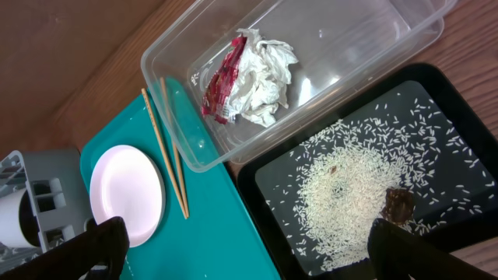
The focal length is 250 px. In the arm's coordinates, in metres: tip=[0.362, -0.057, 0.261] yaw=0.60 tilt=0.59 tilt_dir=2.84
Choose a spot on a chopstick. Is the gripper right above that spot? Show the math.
Chopstick: at (161, 142)
Spot straight below the gripper: (323, 169)
Error right in the image ≈ -0.269 m
Error up in the image ≈ 0.035 m
Image right, in the arm's axes = (cos(yaw), sin(yaw)) = (cos(0.60), sin(0.60)) = (0.825, 0.565)
Image up, in the arm's axes = (-sin(yaw), cos(yaw)) = (-0.565, 0.825)
Move = error right · image right + error up · image up = -0.269 · (0.825, 0.565) + 0.035 · (-0.565, 0.825) = (-0.242, -0.123) m
Target = tip + move = (0.362, -0.057) + (-0.242, -0.123) = (0.120, -0.180) m
Distance to move = √((-0.242)² + (-0.123)²) = 0.271 m
Lined up (within 0.02 m)? 0.271 ≥ 0.02, so no
